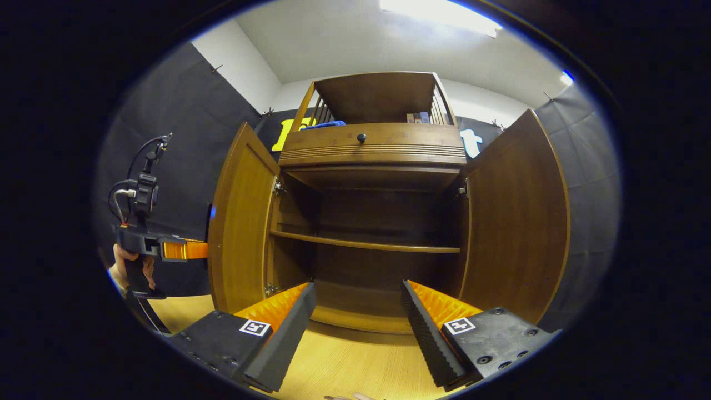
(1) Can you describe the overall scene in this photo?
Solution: A fisheye view shows a brown wooden cabinet with its doors wide open and its inner shelves looking empty. It stands on a light wooden surface with dark coverings on the walls around it. Black and orange gripper jaws reach in from the bottom, and another device is held by a hand at the left.
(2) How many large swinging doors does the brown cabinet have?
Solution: Two doors
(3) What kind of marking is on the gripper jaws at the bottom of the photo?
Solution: Each jaw has a small black-and-white square marker on it.
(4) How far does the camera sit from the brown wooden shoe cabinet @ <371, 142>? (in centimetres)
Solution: 45.8 centimetres
